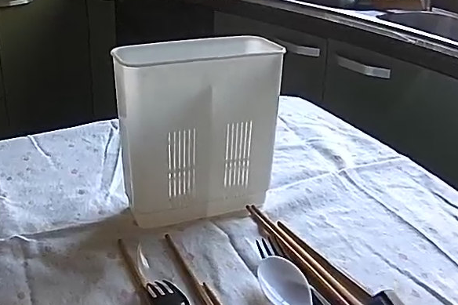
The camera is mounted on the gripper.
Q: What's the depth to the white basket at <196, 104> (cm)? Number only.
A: 39.4
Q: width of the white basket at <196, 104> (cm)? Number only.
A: 13.9
